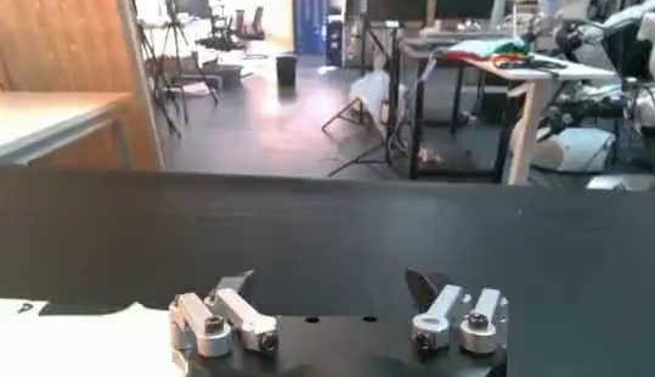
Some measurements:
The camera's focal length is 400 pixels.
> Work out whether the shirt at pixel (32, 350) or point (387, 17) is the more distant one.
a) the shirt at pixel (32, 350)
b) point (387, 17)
b
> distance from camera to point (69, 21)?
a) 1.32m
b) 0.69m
a
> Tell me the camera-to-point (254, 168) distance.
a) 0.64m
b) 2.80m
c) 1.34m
b
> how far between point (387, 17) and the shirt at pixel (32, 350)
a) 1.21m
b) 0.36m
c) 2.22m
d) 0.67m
c
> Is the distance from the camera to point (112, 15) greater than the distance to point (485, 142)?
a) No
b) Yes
a
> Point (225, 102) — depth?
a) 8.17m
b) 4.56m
b
